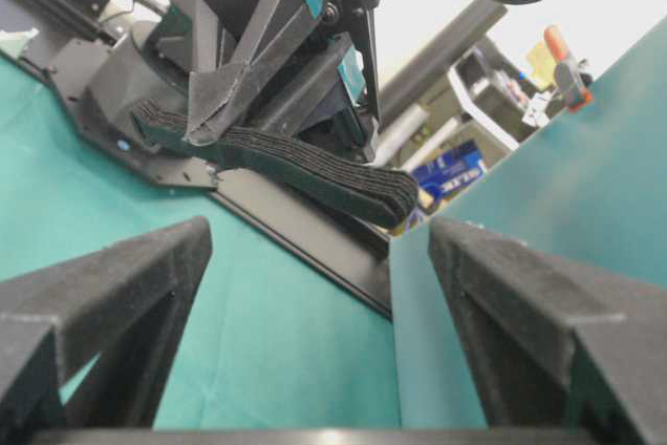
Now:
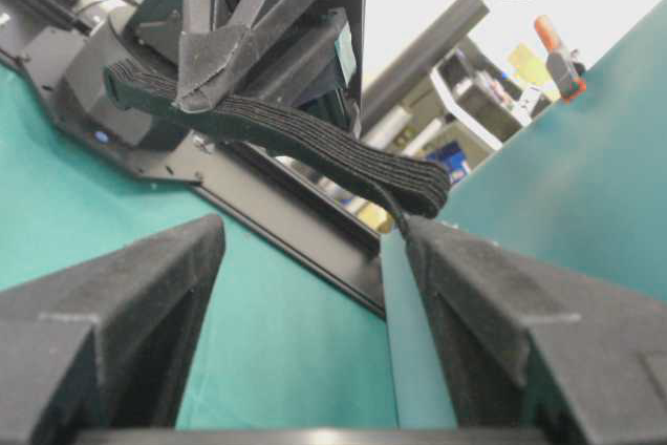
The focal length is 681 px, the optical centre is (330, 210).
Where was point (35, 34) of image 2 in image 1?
[61, 45]
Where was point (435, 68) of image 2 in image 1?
[453, 67]
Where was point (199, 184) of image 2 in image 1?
[215, 190]
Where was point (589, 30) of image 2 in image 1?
[609, 30]
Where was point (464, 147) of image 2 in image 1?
[480, 146]
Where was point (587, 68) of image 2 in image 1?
[594, 79]
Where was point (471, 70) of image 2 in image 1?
[488, 70]
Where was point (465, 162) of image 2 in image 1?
[481, 161]
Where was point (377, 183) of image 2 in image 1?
moved
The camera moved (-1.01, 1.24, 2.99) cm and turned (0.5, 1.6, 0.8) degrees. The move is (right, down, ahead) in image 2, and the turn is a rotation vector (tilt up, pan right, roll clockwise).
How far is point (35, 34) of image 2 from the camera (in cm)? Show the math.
In image 1: (61, 45)
Lens distortion: small
With the camera's turn undone = (61, 45) rotated by (-0.5, -1.6, -0.8) degrees = (37, 53)
Shift in y = 53 - 34 = 19 px
Pixels from centre = 53 - 210 = -157 px
Depth = (focal length × move down - pixels from centre × move ahead) / shift = (681 × 1.24 - (-157) × 2.99) / 19 = (844.44 - (-469.43)) / 19 = 1313.87 / 19 = 69.2 cm
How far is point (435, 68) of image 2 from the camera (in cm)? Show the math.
In image 1: (453, 67)
Lens distortion: small
With the camera's turn undone = (453, 67) rotated by (-0.5, -1.6, -0.8) degrees = (431, 72)
Shift in x = 431 - 435 = -4 px, too small to triangulate
Depth ≈ 262.4 cm
